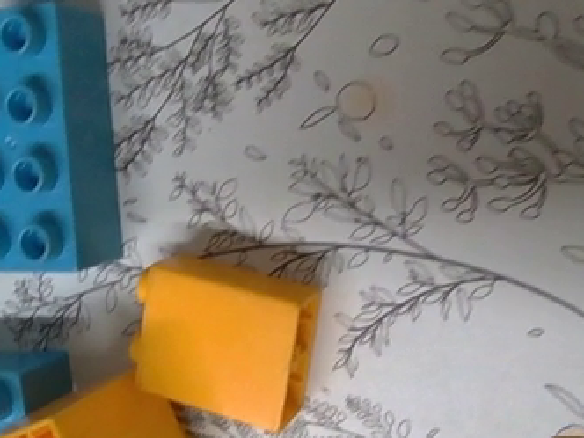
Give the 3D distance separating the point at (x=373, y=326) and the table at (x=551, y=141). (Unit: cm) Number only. 5.8
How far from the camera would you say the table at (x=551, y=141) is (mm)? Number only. 142
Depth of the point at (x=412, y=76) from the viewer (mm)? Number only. 151
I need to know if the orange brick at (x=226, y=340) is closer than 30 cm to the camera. yes
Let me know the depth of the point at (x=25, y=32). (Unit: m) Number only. 0.157
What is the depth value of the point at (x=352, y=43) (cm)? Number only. 15.5
